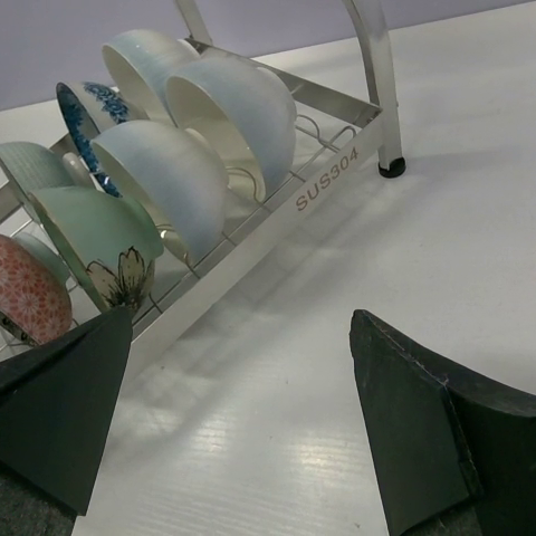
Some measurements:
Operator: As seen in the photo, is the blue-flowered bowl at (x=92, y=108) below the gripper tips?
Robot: Nope.
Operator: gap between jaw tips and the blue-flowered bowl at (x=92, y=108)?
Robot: Distance is 311 millimeters.
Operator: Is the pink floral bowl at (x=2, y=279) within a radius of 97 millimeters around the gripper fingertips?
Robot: Nope
